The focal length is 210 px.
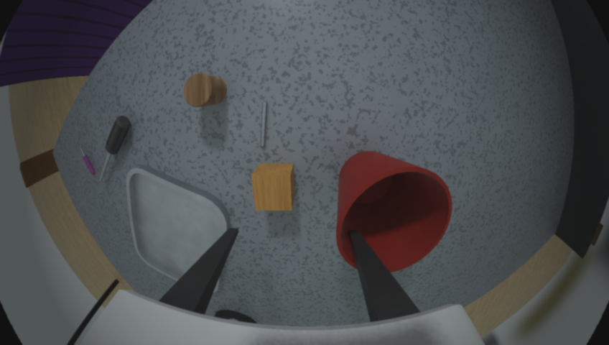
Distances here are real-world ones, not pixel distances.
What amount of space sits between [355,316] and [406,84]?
1.236 ft

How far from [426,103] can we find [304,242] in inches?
8.44

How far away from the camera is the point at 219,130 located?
0.655ft

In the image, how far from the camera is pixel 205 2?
150 millimetres

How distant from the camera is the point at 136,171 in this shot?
20.5 cm

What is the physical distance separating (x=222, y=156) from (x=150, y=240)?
0.212 meters

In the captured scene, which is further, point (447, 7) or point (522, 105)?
point (522, 105)

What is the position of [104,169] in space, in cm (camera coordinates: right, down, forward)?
(-30.0, -0.4, 20.5)

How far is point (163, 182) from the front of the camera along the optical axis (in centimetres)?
20.8

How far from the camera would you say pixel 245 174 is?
0.216 meters

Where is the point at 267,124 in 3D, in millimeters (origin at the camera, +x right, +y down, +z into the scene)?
(-37, -47, 197)

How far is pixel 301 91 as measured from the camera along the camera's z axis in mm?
186

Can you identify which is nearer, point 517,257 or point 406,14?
point 406,14

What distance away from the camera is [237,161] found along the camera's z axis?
0.692ft

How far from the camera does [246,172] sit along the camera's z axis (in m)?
0.215

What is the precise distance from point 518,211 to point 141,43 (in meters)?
0.648

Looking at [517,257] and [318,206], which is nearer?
[318,206]
